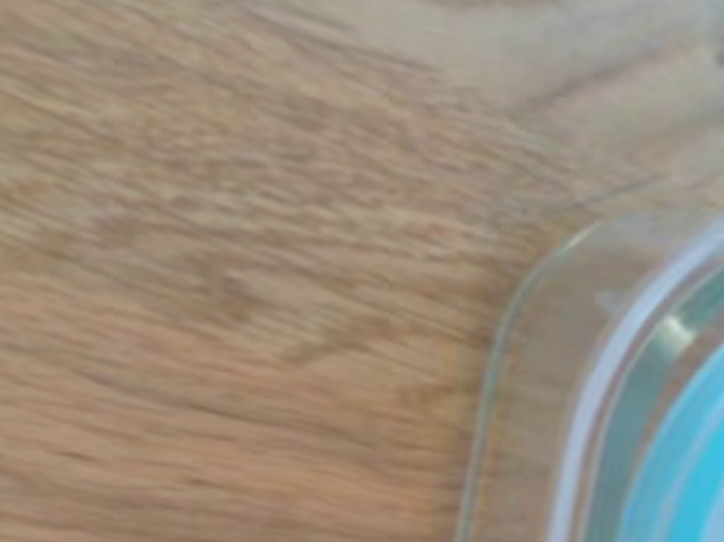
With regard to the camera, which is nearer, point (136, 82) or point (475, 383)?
point (136, 82)

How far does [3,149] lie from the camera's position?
0.175m

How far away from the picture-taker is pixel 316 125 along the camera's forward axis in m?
0.192

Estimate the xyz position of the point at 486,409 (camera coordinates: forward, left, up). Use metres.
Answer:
(0.215, -0.020, -0.023)

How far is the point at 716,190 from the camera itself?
0.729 feet

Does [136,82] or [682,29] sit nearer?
[136,82]

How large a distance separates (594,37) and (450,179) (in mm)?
32

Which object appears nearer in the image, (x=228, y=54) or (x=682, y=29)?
(x=228, y=54)

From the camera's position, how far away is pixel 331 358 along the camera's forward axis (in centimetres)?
20.2

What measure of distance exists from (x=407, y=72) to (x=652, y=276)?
2.16 inches

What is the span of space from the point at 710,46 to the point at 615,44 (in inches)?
0.70

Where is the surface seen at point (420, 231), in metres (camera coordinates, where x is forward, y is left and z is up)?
(0.203, -0.009, 0.006)

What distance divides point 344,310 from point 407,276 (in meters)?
0.011

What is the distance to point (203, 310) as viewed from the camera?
0.192 meters

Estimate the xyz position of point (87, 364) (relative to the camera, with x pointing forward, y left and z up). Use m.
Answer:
(0.187, 0.040, -0.014)

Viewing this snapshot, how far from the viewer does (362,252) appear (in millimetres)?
200

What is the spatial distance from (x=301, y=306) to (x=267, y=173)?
0.022 m

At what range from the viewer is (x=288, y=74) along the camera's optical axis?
0.189 metres

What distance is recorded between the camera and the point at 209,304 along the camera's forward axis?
19.2cm

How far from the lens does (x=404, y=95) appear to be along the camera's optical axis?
19.7 centimetres

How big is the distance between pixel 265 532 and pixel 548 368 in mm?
54
